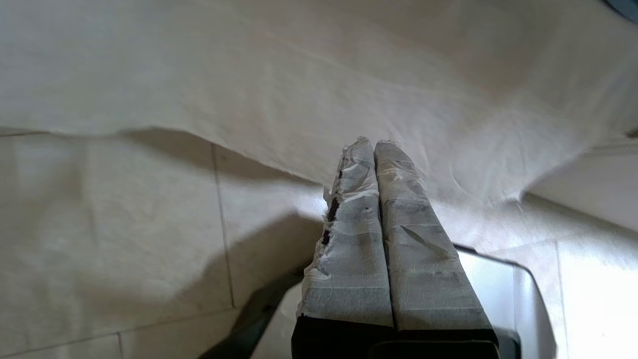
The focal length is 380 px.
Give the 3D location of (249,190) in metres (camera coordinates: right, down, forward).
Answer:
(-0.120, 0.018, 0.686)

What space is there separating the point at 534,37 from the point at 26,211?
720 millimetres

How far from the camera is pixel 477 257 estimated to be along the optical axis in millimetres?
501

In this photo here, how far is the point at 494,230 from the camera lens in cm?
81.9

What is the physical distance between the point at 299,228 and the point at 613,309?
83.0 centimetres

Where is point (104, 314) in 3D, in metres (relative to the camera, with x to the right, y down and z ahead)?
(-0.348, 0.219, 0.643)

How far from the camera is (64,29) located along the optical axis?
25.9cm

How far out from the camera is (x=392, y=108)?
309 mm

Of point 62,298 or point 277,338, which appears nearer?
point 277,338

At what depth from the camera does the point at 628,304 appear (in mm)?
915

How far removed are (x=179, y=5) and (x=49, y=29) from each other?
8.9cm

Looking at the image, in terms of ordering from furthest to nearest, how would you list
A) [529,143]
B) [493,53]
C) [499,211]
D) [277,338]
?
[499,211]
[277,338]
[529,143]
[493,53]

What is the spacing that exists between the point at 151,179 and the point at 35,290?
242 mm

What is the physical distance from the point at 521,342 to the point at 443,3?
48.8 centimetres

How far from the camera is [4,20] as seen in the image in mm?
255

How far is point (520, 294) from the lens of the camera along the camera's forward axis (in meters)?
0.52

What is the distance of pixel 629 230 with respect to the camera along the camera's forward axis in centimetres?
88.8

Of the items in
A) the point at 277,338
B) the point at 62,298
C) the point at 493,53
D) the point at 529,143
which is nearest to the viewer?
the point at 493,53

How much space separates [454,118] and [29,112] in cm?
34.5

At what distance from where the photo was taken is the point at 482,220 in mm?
812

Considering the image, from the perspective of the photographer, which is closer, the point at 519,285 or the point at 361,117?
the point at 361,117

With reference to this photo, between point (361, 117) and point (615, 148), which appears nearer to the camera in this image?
point (361, 117)

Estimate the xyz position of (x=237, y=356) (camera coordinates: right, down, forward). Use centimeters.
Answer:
(-10.0, 21.8, 47.9)
